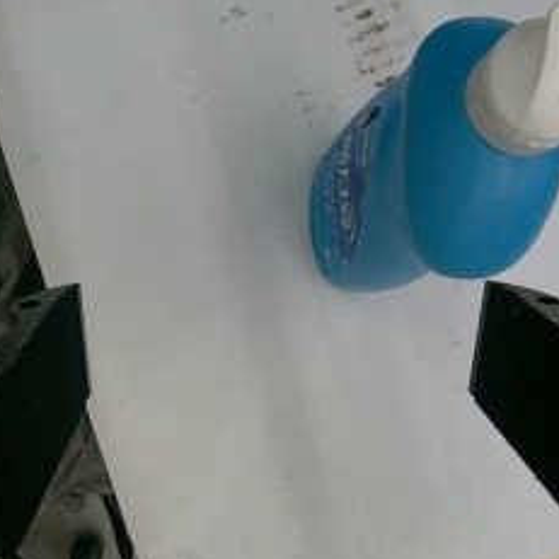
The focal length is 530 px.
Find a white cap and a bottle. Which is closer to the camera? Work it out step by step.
White cap: at (536, 83), depth ≈ 12.8 cm
Bottle: at (444, 163), depth ≈ 15.7 cm
Comparison: 12.8 < 15.7
Closer to the camera: white cap
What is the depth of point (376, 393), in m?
0.319
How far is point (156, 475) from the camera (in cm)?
31.1
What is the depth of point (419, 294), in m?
0.323
